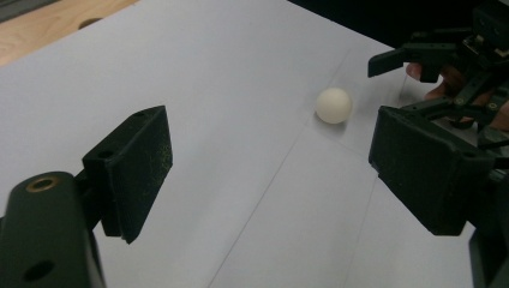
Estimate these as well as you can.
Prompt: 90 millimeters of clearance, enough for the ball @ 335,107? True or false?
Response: True

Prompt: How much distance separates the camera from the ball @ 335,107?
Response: 278 millimeters

